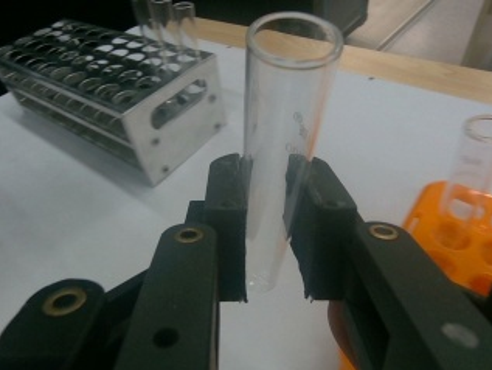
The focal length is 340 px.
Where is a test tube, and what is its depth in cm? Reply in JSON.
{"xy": [489, 131], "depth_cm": 12.0}
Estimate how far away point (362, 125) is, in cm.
31.1
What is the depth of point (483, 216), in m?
0.173
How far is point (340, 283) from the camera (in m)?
0.084
